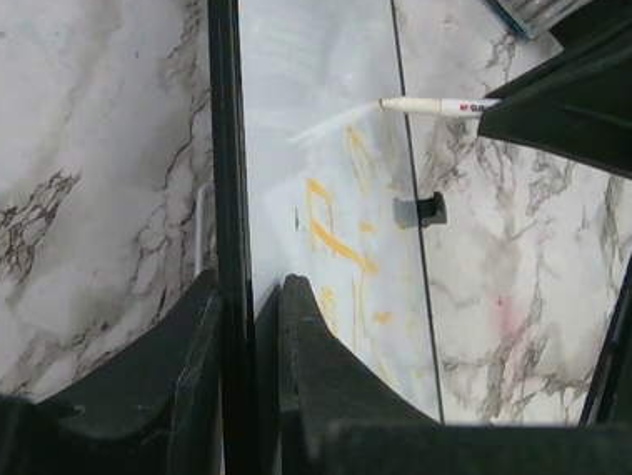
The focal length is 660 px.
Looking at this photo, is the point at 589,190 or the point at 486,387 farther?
the point at 589,190

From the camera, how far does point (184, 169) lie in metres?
0.359

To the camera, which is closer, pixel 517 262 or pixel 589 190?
pixel 517 262

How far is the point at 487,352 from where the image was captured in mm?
458

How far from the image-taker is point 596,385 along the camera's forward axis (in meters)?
0.516

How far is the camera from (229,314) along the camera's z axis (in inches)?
4.96

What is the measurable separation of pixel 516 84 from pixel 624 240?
326mm

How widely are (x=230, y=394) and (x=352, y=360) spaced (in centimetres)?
3.3

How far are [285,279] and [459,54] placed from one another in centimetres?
41.6

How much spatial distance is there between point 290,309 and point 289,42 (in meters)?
0.083

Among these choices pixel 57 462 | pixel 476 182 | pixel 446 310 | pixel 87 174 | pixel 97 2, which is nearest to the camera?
pixel 57 462

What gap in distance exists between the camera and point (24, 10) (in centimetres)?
32.6

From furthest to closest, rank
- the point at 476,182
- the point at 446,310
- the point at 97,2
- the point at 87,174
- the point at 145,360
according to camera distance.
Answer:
the point at 476,182 > the point at 446,310 > the point at 97,2 > the point at 87,174 > the point at 145,360

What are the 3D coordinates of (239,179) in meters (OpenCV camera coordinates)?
(-0.016, -0.012, 0.131)

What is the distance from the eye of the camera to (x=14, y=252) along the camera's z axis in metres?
0.300

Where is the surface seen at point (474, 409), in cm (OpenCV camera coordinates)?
(10.4, 11.3, 44.0)

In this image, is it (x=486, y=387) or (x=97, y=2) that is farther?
(x=486, y=387)

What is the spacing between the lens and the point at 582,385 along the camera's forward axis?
0.506 meters

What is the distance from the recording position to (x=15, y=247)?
0.301 m

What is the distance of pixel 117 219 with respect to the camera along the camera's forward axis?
1.088ft

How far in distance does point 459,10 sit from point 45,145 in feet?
1.148

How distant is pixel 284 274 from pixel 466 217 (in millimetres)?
343

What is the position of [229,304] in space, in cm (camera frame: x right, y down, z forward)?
(-1.7, 1.3, 12.7)
